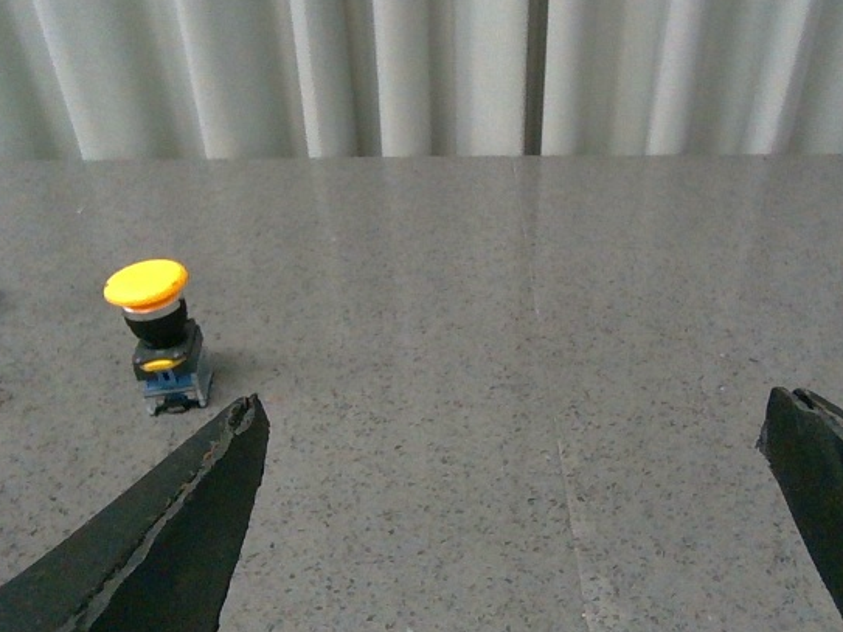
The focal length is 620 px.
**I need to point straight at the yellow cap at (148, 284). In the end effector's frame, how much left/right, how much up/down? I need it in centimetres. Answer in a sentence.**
The gripper should go 15.4 cm to the left and 8.5 cm down.

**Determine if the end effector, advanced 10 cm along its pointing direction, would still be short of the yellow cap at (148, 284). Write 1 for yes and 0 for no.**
1

